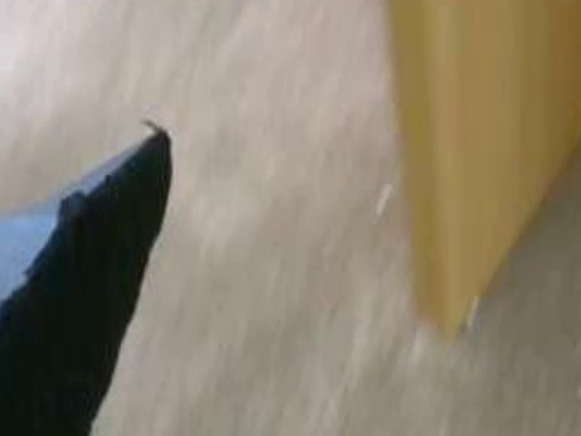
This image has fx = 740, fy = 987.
Out of point (456,208) and point (531,196), which one is the farther away?
Answer: Point (531,196) is the farther one.
distance from camera to point (497,403)?
Answer: Depth: 14.1 inches.
Give me the depth of point (468,432).
Answer: Roughly 13.9 inches from the viewpoint.
Under 8 inches from the camera, point (491,365)? (Y/N)
Answer: N
